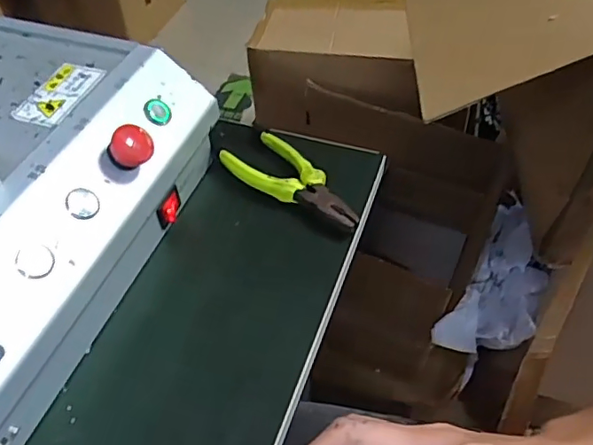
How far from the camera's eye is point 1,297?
310 mm

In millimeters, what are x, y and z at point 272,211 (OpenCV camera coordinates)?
(-21, -10, 477)

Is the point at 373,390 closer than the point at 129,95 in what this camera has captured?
No

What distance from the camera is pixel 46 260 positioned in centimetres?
33.2

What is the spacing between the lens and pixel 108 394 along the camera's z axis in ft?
1.229

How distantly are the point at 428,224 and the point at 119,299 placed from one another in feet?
2.357

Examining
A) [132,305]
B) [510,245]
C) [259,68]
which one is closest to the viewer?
[132,305]

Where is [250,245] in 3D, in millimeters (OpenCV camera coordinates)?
(-39, 19, 462)

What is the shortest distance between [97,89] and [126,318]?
0.571 feet

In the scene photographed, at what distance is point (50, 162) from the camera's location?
0.354 metres

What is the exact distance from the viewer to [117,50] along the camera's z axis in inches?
17.37

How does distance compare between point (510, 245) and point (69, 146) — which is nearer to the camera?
point (69, 146)

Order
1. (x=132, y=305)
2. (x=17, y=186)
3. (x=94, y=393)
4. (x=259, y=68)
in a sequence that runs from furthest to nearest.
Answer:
(x=259, y=68), (x=132, y=305), (x=94, y=393), (x=17, y=186)

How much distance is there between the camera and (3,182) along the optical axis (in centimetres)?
34.2

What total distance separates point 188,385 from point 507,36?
2.493 feet

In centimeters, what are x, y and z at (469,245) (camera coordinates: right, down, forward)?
(28.8, 3.8, 90.5)

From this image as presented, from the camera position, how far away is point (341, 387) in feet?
2.853

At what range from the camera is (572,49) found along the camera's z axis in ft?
2.984

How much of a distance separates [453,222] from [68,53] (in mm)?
731

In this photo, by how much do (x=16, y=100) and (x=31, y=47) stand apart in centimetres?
7.0

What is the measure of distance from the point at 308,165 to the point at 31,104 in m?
0.225

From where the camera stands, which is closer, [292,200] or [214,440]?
[214,440]

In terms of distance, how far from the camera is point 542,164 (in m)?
0.560
